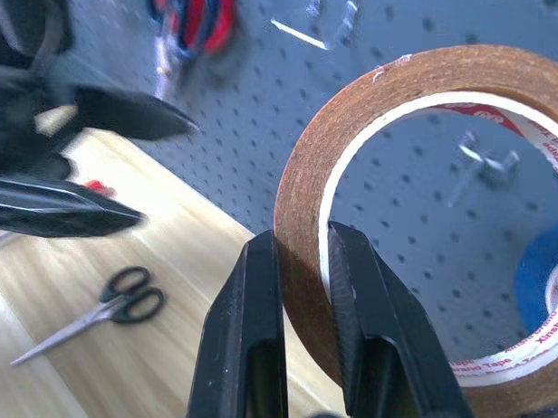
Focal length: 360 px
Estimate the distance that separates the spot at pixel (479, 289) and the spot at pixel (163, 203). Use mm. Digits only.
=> 356
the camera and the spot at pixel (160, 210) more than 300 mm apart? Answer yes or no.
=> Yes.
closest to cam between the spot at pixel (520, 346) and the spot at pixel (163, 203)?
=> spot at pixel (520, 346)
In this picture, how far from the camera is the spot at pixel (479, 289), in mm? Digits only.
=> 273
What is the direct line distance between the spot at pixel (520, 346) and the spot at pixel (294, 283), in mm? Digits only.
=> 66
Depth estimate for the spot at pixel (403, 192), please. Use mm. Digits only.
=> 275
